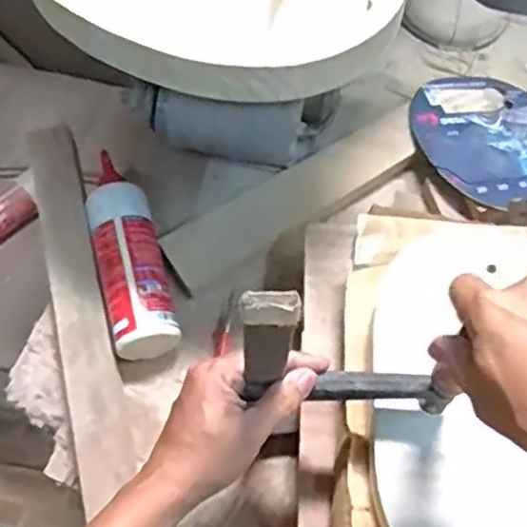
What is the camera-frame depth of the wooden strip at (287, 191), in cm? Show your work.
Opposite edges: (173, 268), (410, 131)
Physical size parallel to the image plane ≈ 30.9 cm
Size in the image = √((410 − 173)² + (268 − 131)²) = 274 px
Focal length ≈ 720 px
Depth = focal length × physical size / size in the image = 720 × 30.9 / 274 = 81.2 cm
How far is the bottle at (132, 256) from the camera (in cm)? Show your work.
Opposite edges: (102, 150), (150, 359)
Physical size parallel to the image plane ≈ 22.7 cm
Size in the image = √((150 − 102)² + (359 − 150)²) = 214 px
Depth = focal length × physical size / size in the image = 720 × 22.7 / 214 = 76.4 cm
